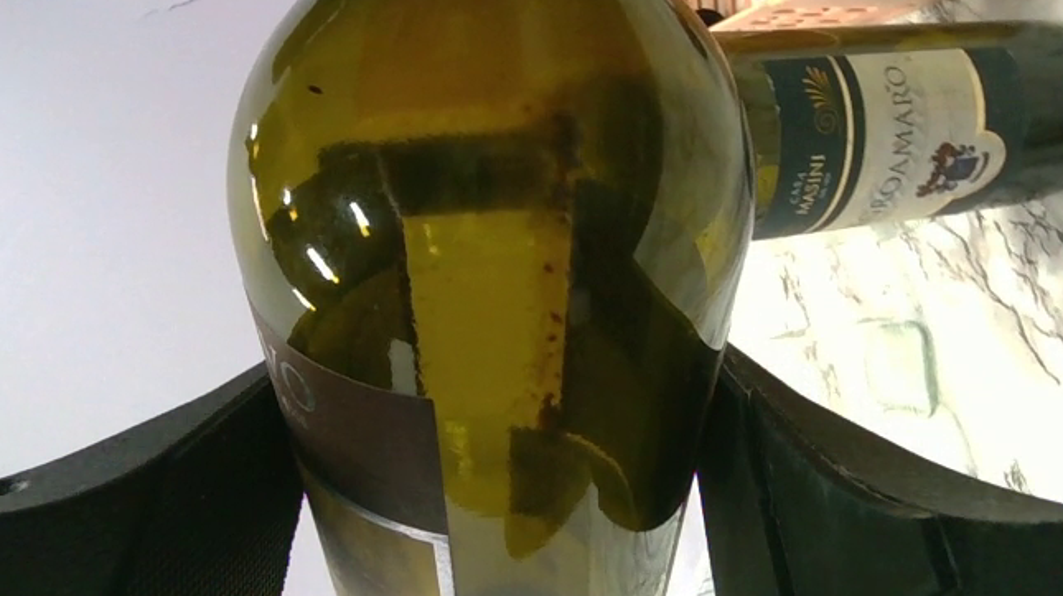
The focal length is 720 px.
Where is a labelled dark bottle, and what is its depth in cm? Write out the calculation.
Pixel: (925, 127)
Edge pixels: (914, 24), (941, 215)
Size in the image = sqrt((941 - 914)**2 + (215 - 24)**2) = 193 px
Actual size ~ 6.9 cm
Distance from the camera = focal length * actual size / size in the image = 720 * 6.9 / 193 = 25.7 cm
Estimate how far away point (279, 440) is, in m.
0.116
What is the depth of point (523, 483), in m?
0.087
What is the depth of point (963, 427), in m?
0.349
